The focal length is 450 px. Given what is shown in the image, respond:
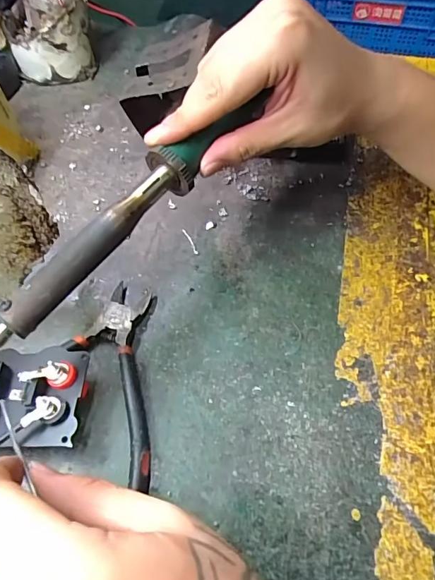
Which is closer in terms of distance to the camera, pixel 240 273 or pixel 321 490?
pixel 321 490

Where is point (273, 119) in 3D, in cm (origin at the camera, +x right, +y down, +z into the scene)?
(3.2, -9.8, 25.3)

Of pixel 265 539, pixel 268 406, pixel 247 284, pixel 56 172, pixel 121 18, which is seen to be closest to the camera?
pixel 265 539

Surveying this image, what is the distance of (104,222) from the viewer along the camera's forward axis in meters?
0.236

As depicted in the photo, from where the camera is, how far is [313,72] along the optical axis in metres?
0.227

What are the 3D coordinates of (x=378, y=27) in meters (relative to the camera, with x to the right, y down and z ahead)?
(0.495, -0.804, 1.339)

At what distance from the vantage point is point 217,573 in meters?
0.155

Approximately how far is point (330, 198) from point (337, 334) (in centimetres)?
11.5

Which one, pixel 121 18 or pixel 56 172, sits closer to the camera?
pixel 56 172

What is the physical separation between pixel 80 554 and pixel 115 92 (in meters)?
0.393

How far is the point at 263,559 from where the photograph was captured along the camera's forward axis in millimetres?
229

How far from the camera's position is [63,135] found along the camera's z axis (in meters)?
0.389

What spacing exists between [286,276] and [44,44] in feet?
0.989

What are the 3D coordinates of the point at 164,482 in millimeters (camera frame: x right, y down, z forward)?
(-29, 104, 246)

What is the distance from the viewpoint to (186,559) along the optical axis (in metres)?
0.150

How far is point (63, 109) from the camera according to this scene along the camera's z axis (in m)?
0.407

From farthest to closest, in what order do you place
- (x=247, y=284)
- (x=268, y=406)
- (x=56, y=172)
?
(x=56, y=172) > (x=247, y=284) > (x=268, y=406)

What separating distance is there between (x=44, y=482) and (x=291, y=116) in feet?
0.716

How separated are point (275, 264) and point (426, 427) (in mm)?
136

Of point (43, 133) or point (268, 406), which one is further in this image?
point (43, 133)

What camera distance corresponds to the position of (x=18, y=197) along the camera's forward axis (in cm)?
23.8

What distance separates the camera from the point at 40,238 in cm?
27.1

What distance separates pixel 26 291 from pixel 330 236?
0.211m
